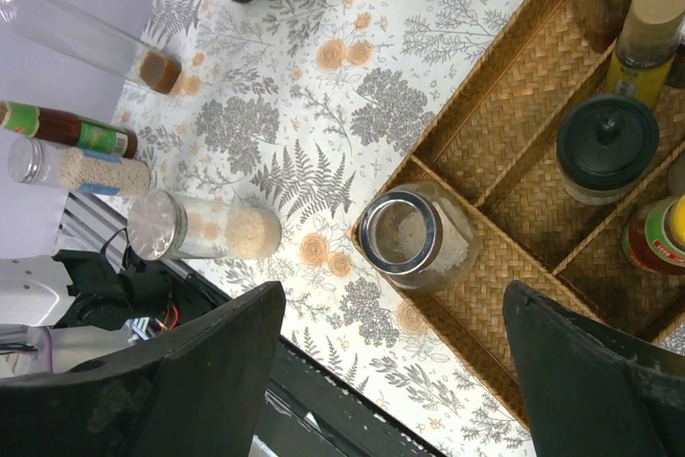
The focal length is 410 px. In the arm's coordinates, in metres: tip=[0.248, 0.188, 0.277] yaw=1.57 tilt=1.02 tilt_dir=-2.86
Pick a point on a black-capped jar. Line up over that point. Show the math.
Black-capped jar: pixel (610, 128)
Spot straight below the gripper: (512, 273)
Offset right in the picture ≈ 0.082 m
Offset up in the picture ≈ 0.094 m
Picture right, in the arm's axes = (cos(yaw), sin(yaw)) = (cos(1.57), sin(1.57)) = (0.001, 1.000)
Picture up, in the arm's axes = (-sin(yaw), cos(yaw)) = (-1.000, 0.001)
Move = offset right × picture right + offset up × picture up = 0.082 × (0.001, 1.000) + 0.094 × (-1.000, 0.001) = (-0.094, 0.082) m
Goal = tip + move = (0.248, 0.188) + (-0.094, 0.082) = (0.154, 0.270) m
Distance to move = √((-0.094)² + 0.082²) = 0.125 m
Lined up before moving (within 0.02 m)? 0.125 ≥ 0.02, so no
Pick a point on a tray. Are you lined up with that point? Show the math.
Tray: pixel (483, 151)
Spot straight below the gripper: (512, 273)
Offset right in the picture ≈ -0.025 m
Offset up in the picture ≈ 0.121 m
Picture right, in the arm's axes = (cos(yaw), sin(yaw)) = (cos(1.57), sin(1.57)) = (0.001, 1.000)
Picture up, in the arm's axes = (-sin(yaw), cos(yaw)) = (-1.000, 0.001)
Move = offset right × picture right + offset up × picture up = -0.025 × (0.001, 1.000) + 0.121 × (-1.000, 0.001) = (-0.121, -0.025) m
Goal = tip + move = (0.248, 0.188) + (-0.121, -0.025) = (0.127, 0.163) m
Distance to move = √((-0.121)² + (-0.025)²) = 0.124 m
Lined up (within 0.02 m)? 0.124 ≥ 0.02, so no
